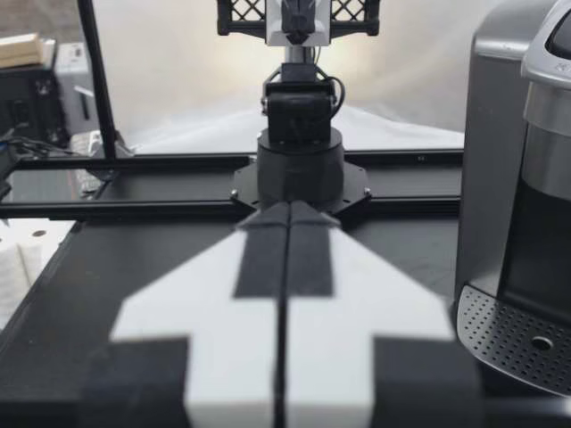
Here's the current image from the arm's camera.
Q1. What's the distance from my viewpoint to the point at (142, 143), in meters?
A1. 1.033

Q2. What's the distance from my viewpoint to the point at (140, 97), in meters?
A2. 1.005

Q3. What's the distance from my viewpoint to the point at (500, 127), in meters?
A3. 0.498

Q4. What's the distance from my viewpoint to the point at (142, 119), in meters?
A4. 1.021

